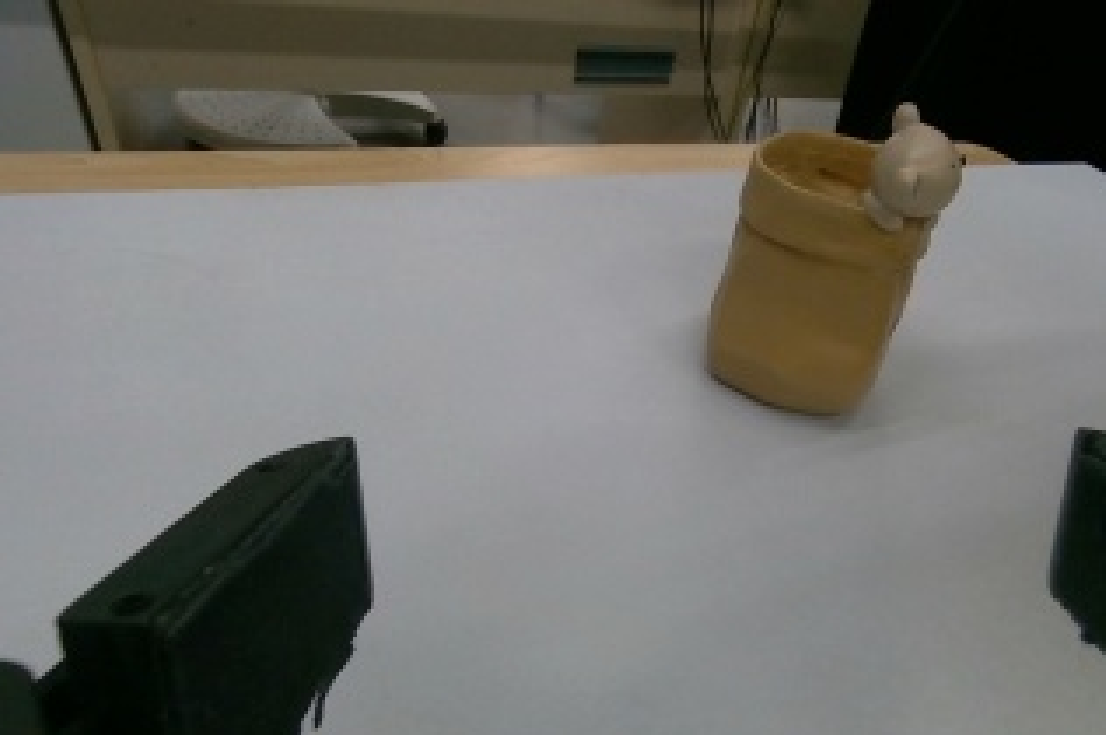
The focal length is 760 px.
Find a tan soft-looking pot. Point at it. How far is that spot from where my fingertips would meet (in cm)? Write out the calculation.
Where the fingertips would meet: pixel (695, 470), depth ≈ 11.4 cm
Tan soft-looking pot: pixel (817, 271), depth ≈ 24.6 cm
Forward = object depth − fingertip depth = 24.6 − 11.4 = 13.2 cm
Right of the fingertips ≈ 5.1 cm
Down from the fingertips ≈ -5.6 cm
Total distance = √(forward² + right² + down²) = √(13.2² + 5.1² + (-5.6)²) = 15.2 cm
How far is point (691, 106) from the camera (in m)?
1.559
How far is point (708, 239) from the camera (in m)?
0.380
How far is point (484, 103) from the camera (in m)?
2.249
